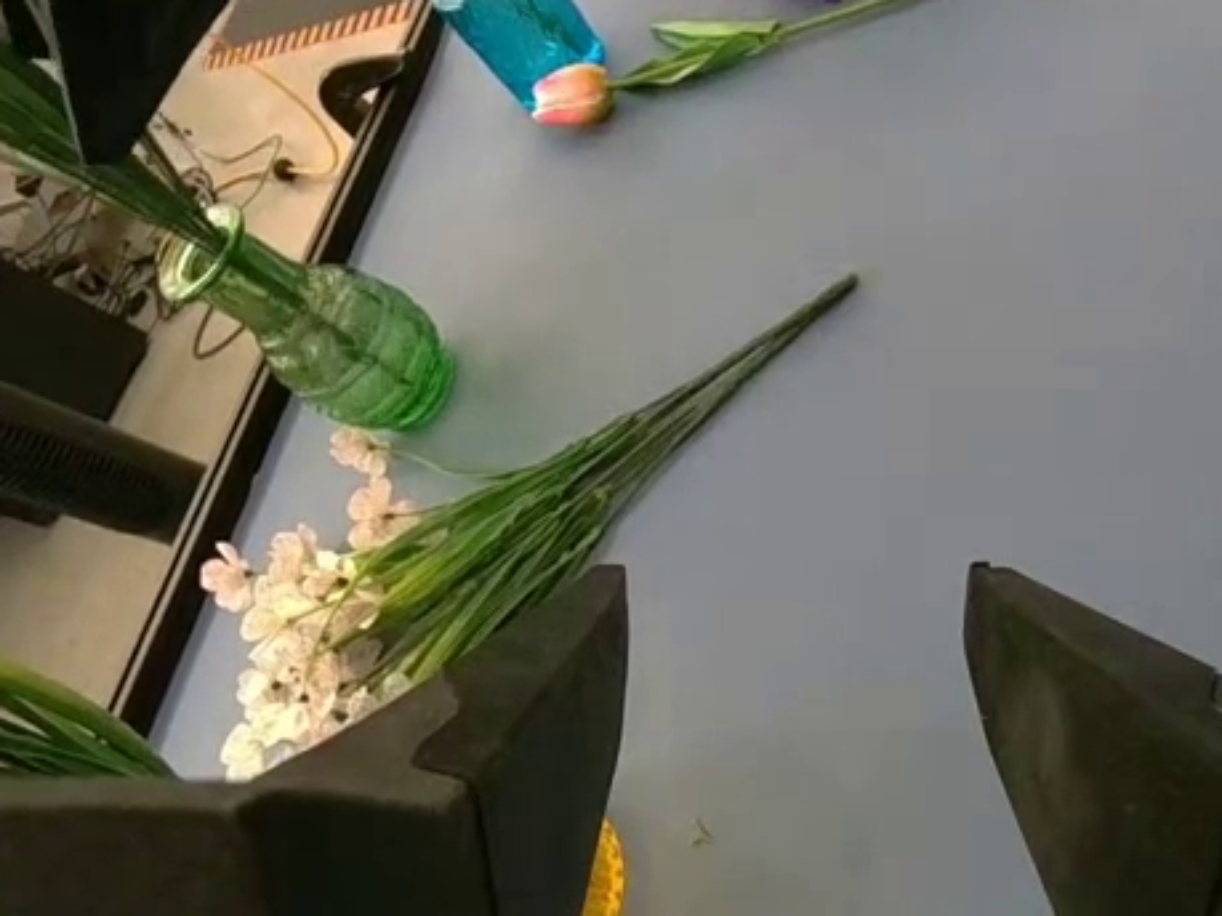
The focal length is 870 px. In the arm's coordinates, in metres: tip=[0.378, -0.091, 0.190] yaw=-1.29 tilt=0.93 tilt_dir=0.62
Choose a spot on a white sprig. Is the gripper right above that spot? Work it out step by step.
White sprig: at (461, 555)
Where the gripper would land: (1013, 791)
Error right in the image ≈ -0.212 m
Error up in the image ≈ 0.105 m
Image right, in the arm's axes = (cos(yaw), sin(yaw)) = (cos(-1.29), sin(-1.29)) = (0.277, -0.961)
Image up, in the arm's axes = (-sin(yaw), cos(yaw)) = (0.961, 0.277)
Move = error right × image right + error up × image up = -0.212 × (0.277, -0.961) + 0.105 × (0.961, 0.277) = (0.042, 0.233) m
New position = tip + move = (0.378, -0.091) + (0.042, 0.233) = (0.420, 0.142) m
Distance to move = √(0.042² + 0.233²) = 0.237 m
Lined up (within 0.02 m)? 0.237 ≥ 0.02, so no
